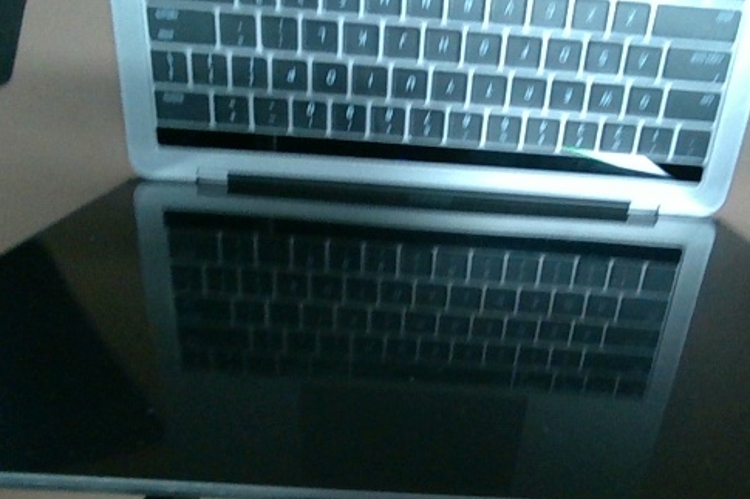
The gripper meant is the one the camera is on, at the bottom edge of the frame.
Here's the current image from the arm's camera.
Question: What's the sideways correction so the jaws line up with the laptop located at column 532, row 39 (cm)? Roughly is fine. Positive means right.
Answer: +6

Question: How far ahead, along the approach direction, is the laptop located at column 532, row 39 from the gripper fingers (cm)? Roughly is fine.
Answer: 12

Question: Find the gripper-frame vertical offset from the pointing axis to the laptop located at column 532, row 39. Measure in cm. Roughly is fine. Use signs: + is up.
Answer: +15

